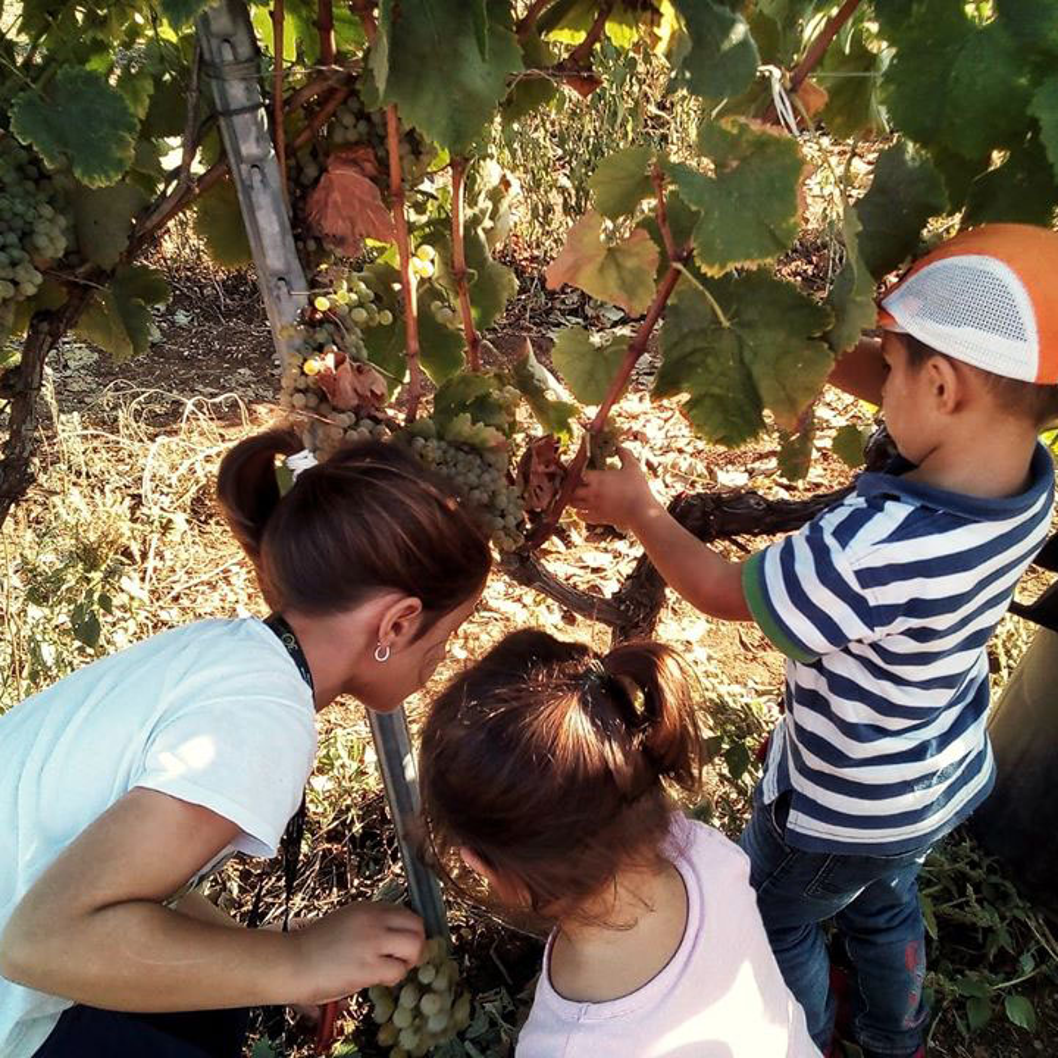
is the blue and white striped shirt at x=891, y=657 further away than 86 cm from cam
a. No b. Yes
b.

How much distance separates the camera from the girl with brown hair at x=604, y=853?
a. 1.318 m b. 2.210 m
a.

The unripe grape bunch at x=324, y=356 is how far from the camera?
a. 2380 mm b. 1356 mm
b.

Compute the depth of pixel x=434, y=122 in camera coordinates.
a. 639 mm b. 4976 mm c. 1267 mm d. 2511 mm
c.

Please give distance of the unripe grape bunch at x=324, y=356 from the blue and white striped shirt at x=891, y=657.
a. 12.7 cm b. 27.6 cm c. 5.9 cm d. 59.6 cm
d.

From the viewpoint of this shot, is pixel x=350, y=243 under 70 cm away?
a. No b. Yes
a.

